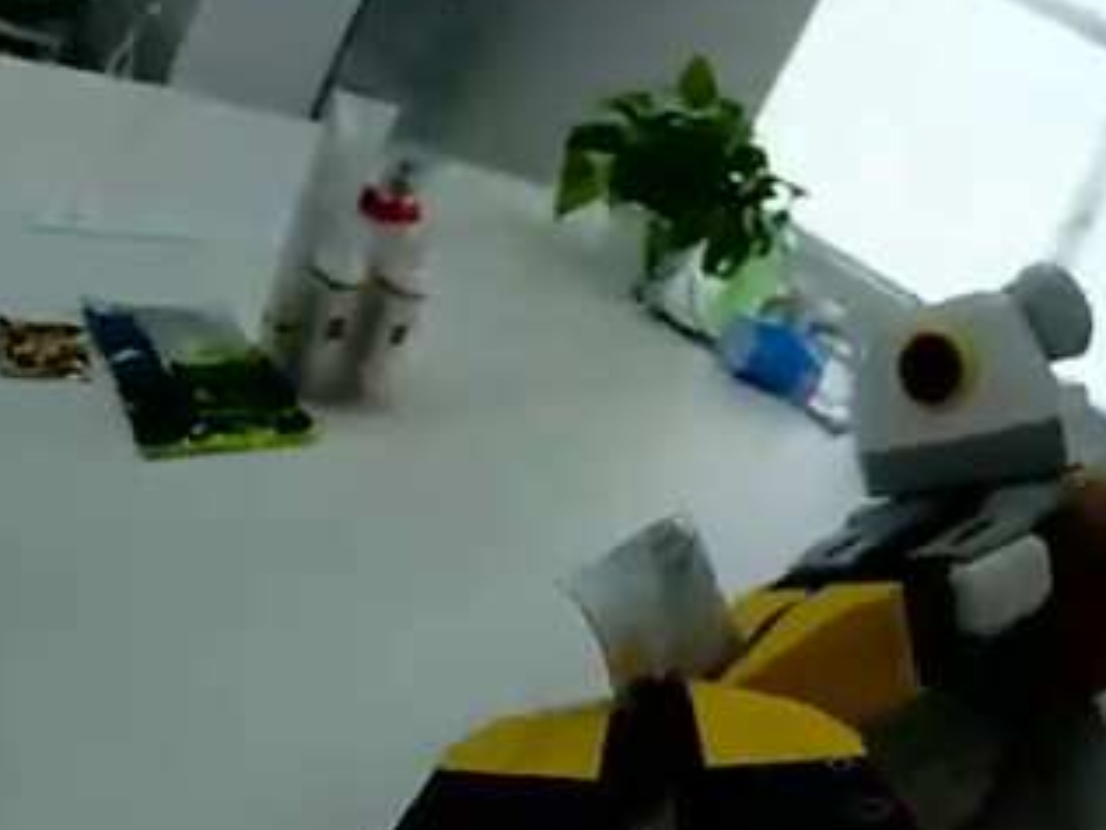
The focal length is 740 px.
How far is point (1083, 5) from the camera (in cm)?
200.3
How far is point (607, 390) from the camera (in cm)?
71.4
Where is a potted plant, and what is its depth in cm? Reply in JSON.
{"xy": [673, 155], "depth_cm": 109.9}
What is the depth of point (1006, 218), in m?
2.164
